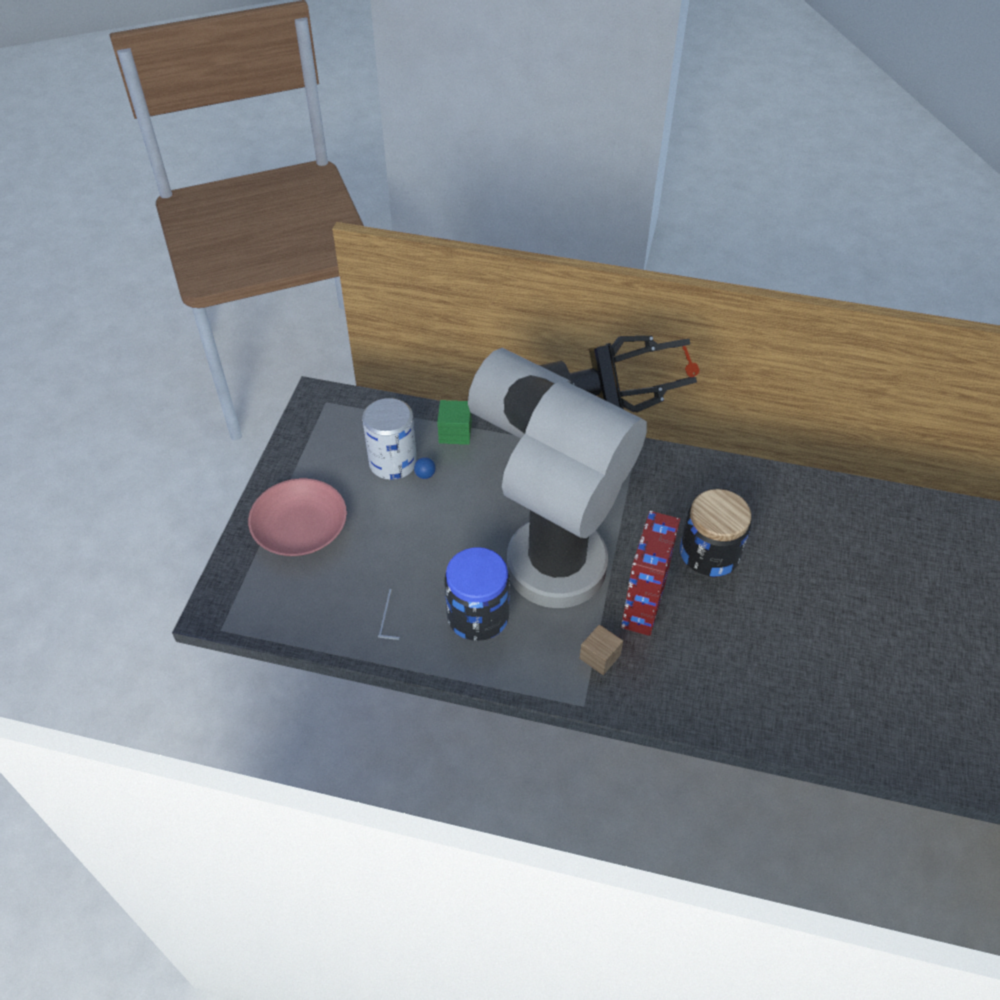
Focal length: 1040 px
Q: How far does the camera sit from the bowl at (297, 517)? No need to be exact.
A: roughly 155 cm
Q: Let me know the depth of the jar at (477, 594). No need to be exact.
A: roughly 134 cm
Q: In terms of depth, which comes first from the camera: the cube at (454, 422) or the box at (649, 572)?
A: the box
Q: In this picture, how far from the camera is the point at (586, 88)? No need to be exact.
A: roughly 256 cm
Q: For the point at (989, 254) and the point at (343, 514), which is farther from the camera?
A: the point at (989, 254)
